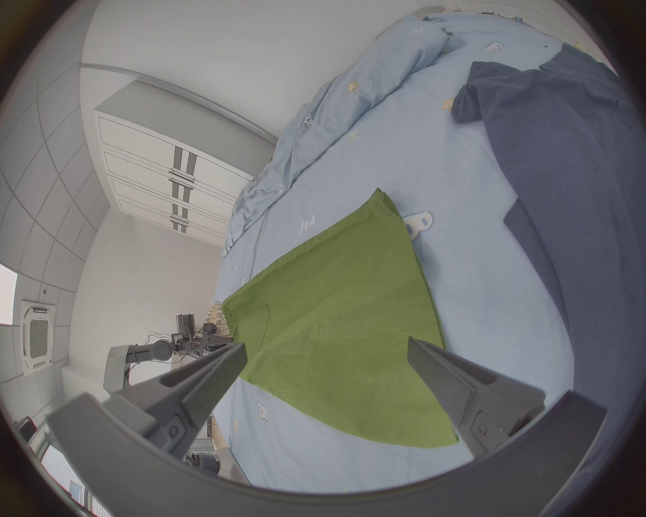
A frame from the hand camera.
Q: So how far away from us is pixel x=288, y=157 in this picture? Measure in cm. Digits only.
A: 51.3
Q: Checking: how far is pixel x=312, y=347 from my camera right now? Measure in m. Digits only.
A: 0.210
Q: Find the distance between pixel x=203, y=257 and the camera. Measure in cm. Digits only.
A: 232.8
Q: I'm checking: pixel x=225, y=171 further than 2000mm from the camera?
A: no
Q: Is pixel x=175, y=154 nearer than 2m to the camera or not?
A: yes
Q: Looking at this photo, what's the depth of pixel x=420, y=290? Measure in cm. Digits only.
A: 14.9
